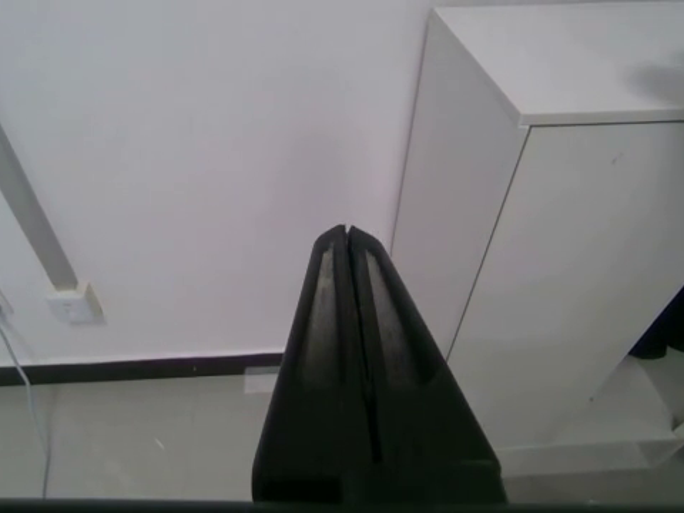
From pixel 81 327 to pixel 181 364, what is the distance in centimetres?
20.7

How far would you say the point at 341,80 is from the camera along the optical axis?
1.866ft

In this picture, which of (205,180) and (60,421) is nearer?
(205,180)

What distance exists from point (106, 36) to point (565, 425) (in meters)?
0.845

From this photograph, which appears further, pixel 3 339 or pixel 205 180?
pixel 3 339

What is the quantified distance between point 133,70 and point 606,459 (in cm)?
104.0

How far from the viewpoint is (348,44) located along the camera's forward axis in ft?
1.775

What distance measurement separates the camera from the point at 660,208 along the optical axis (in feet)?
1.345

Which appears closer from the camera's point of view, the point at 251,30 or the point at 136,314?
the point at 251,30

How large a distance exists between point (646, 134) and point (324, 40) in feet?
1.117

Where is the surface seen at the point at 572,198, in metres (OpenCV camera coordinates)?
(0.180, -0.045, 0.382)

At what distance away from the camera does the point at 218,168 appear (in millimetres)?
634

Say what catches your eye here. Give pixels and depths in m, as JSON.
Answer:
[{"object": "cabinet", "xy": [594, 271], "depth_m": 0.459}]

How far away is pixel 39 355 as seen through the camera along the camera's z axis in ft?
2.901

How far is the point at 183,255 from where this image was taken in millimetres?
738

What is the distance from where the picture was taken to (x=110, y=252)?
716 mm

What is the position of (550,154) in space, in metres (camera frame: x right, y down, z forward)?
(0.149, -0.073, 0.347)

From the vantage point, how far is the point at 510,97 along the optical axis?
355mm
